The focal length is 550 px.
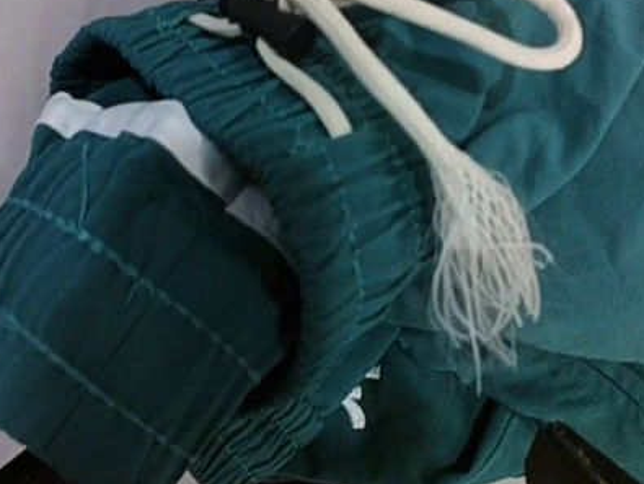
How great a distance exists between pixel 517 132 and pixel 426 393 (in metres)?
0.122

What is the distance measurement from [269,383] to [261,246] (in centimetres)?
2.7

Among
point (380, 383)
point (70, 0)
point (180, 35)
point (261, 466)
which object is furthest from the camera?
point (380, 383)

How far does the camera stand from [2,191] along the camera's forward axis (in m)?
0.124

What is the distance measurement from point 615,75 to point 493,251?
6.8 cm

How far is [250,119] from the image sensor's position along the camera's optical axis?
0.314ft

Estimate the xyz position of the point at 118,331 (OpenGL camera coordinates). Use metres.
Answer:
(-0.032, -0.015, -0.082)

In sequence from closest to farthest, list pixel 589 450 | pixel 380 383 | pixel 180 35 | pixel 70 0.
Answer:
pixel 589 450 < pixel 180 35 < pixel 70 0 < pixel 380 383

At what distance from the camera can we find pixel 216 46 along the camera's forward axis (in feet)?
0.349

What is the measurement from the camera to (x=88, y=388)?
7.9 centimetres

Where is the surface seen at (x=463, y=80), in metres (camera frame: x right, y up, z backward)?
(0.033, 0.036, -0.120)

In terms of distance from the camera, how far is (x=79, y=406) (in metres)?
0.078

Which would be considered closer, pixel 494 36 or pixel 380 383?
pixel 494 36

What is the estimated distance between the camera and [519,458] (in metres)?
0.206

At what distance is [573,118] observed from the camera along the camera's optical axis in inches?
5.10

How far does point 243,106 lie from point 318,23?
2.2cm

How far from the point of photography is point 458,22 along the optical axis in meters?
0.102

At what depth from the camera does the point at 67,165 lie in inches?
3.60

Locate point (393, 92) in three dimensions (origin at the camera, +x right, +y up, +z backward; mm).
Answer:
(13, 27, -98)

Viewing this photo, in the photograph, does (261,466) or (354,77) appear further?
(261,466)

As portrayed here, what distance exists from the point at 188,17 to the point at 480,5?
0.223 ft

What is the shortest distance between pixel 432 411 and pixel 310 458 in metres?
0.051

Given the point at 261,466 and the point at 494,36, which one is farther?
the point at 261,466
